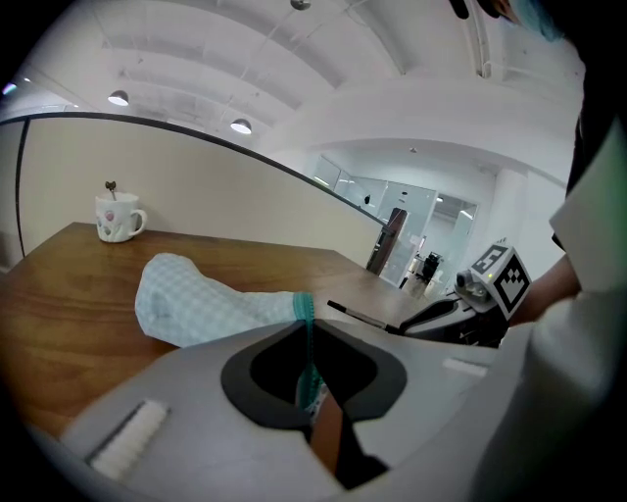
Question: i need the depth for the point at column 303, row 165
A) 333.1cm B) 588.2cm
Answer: A

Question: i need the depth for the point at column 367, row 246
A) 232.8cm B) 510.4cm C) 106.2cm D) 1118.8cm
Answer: C

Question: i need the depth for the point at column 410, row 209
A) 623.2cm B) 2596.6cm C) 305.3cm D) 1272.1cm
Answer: C

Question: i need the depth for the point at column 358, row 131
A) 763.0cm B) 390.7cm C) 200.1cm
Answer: C

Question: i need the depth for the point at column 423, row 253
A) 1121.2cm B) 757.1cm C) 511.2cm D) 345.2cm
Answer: D

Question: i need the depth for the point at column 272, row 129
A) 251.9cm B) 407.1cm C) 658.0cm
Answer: B

